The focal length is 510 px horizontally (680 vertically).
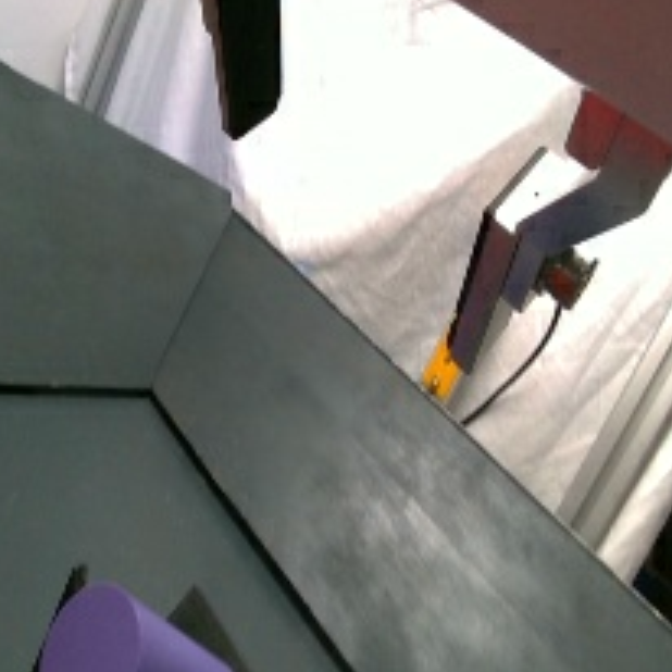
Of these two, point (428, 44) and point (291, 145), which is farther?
point (291, 145)

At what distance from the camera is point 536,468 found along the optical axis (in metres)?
0.571

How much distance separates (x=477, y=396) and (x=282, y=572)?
291mm

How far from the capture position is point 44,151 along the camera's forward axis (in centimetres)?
43.8

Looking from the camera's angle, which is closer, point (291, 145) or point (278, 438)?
point (278, 438)

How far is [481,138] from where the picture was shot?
603 millimetres

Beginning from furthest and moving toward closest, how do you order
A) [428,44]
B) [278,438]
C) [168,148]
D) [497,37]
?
[168,148] → [428,44] → [497,37] → [278,438]

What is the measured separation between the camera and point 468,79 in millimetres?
629

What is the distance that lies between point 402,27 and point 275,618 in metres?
0.576

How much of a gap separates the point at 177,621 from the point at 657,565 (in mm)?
1838

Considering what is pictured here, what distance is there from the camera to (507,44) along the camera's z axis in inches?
24.33

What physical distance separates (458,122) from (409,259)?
0.452 ft

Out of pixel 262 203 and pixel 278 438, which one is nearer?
pixel 278 438

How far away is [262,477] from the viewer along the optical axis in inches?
18.68

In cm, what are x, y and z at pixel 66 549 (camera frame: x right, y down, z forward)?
(-17.6, 10.5, 32.8)

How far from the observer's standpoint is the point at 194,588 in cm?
31.7

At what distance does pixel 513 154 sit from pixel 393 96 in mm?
174

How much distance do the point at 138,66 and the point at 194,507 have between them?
2.318 ft

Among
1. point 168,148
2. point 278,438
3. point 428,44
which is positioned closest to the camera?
point 278,438

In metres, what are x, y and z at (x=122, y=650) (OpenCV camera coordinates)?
(-0.067, 0.074, 0.159)

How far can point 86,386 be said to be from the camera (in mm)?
456

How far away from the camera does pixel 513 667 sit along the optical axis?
1.332 ft

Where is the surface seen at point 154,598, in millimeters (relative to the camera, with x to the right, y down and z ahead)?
(-123, 133, 344)
